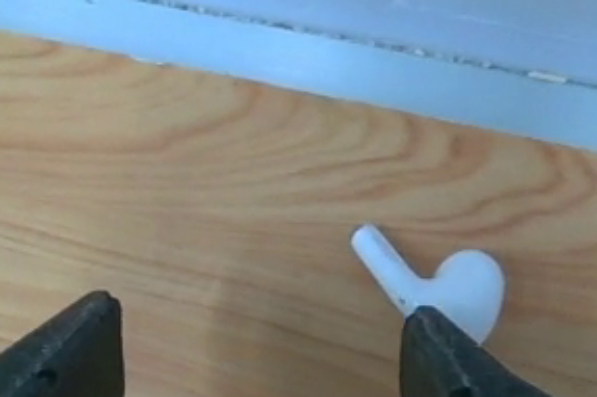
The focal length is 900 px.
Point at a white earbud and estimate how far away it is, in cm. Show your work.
Location: (466, 285)
Edges: (357, 254), (500, 304)
Size in the image = √((500 - 357)² + (304 - 254)²) = 151 px
Physical size ≈ 2.9 cm
Distance from the camera = focal length × physical size / size in the image = 900 × 2.9 / 151 = 17.3 cm
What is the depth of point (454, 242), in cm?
17.5
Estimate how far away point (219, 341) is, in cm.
17.8
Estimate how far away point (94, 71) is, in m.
0.200
